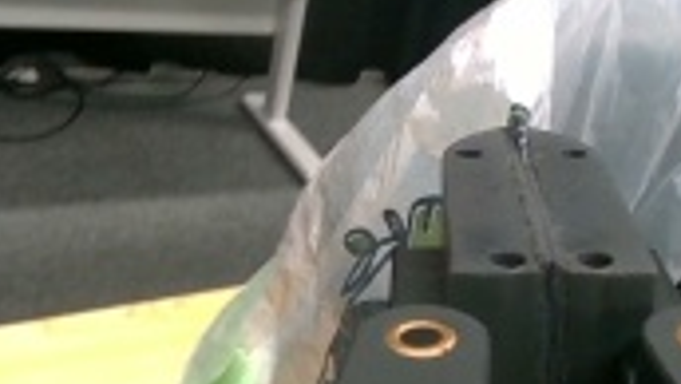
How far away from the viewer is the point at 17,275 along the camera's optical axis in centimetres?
147.7

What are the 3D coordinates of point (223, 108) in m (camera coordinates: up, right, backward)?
(0.202, -0.276, -2.111)

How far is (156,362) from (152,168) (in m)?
1.379

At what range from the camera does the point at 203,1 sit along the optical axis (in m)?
1.904

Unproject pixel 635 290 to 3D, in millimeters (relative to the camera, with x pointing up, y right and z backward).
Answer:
(-9, 28, -79)

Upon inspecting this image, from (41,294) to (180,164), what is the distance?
494mm

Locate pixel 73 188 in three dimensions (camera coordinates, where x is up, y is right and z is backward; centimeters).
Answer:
(0.9, -50.9, -171.7)

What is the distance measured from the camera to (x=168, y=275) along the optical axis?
154.6 centimetres

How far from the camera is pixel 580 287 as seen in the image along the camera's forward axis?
0.080 m

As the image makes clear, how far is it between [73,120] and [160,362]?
154.4 cm

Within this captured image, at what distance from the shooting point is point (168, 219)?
1.691 m

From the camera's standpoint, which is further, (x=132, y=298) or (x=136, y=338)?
(x=132, y=298)

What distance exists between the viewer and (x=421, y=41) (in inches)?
94.03

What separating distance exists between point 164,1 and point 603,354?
1876 mm

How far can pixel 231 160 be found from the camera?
191.6 cm

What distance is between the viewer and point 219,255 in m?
1.623

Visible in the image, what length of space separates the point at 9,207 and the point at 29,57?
552 mm

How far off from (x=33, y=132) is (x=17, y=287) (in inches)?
20.28

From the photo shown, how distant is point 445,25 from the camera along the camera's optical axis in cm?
238.1
